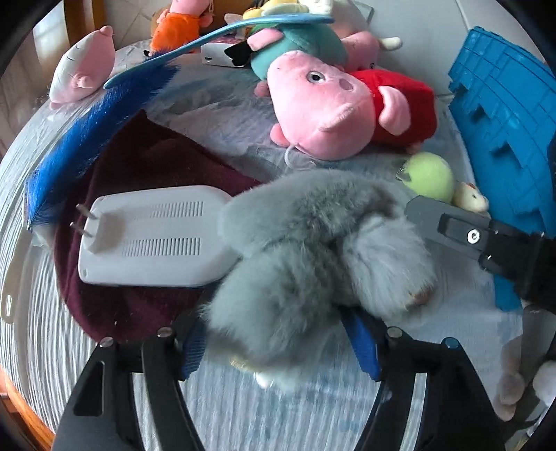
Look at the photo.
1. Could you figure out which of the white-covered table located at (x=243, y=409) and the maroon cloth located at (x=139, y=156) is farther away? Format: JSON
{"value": "maroon cloth"}
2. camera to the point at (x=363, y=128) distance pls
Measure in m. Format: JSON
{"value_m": 0.16}
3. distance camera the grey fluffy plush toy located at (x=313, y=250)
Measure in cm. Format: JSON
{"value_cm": 9}
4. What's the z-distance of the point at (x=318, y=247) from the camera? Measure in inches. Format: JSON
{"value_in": 4}
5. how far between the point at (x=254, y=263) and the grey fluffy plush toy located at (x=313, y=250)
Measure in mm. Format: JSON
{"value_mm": 25}
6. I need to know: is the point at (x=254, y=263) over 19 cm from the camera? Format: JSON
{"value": false}
